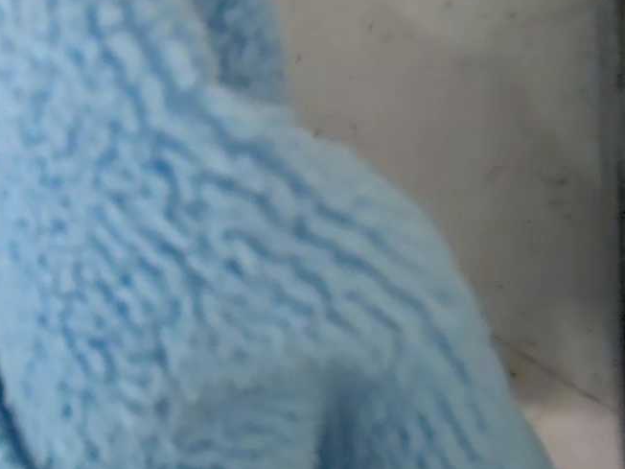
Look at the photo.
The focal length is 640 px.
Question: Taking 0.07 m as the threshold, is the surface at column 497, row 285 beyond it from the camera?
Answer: yes

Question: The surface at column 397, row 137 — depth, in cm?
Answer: Depth: 11.4 cm.

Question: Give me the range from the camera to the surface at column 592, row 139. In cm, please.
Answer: Around 11.1 cm.

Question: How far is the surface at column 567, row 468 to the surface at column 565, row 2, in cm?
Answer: Close to 7.3 cm.

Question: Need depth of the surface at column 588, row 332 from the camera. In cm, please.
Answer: About 12.0 cm from the camera.

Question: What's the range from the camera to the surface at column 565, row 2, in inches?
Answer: It's 4.1 in away.

